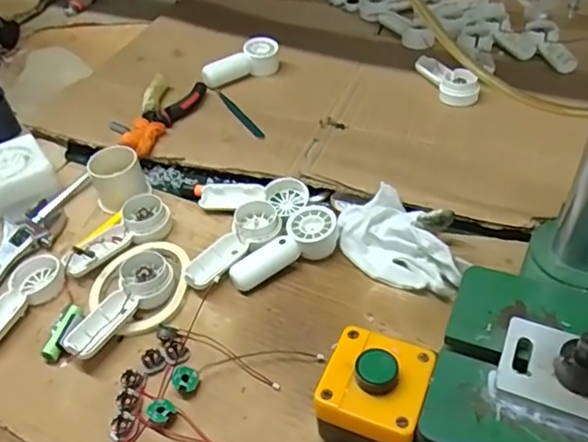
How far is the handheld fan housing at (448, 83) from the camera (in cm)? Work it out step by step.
Endpoints: (415, 67), (479, 90)
Actual size ≈ 8.7 cm
Apparent size = √((479 − 415)² + (90 − 67)²) = 68 px
Focal length ≈ 580 px
Distance from the camera = focal length × actual size / apparent size = 580 × 8.7 / 68 = 74.2 cm
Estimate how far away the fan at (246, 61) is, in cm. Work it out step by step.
Endpoints: (201, 70), (279, 52)
Actual size ≈ 10.7 cm
Apparent size = √((279 − 201)² + (70 − 52)²) = 80 px
Distance from the camera = focal length × actual size / apparent size = 580 × 10.7 / 80 = 77.6 cm
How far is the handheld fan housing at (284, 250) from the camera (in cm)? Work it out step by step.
Endpoints: (229, 269), (337, 222)
Actual size ≈ 10.8 cm
Apparent size = √((337 − 229)² + (269 − 222)²) = 118 px
Distance from the camera = focal length × actual size / apparent size = 580 × 10.8 / 118 = 53.1 cm
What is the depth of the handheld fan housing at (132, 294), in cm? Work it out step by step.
Endpoints: (71, 354), (166, 259)
Actual size ≈ 11.6 cm
Apparent size = √((166 − 71)² + (354 − 259)²) = 134 px
Distance from the camera = focal length × actual size / apparent size = 580 × 11.6 / 134 = 50.2 cm
